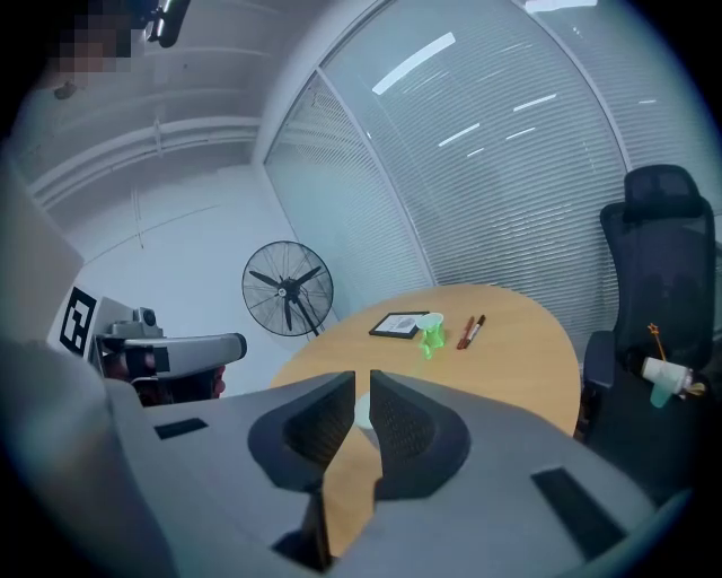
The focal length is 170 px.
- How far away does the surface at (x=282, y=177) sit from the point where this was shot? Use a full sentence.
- The depth of the surface at (x=282, y=177) is 1.34 m.
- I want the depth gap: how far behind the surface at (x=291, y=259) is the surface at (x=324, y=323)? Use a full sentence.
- Measured from the camera, the surface at (x=324, y=323) sits behind the surface at (x=291, y=259) by 0.41 m.
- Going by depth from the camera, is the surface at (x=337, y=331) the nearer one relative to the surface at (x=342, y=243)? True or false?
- True
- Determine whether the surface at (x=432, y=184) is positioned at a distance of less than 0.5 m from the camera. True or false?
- False
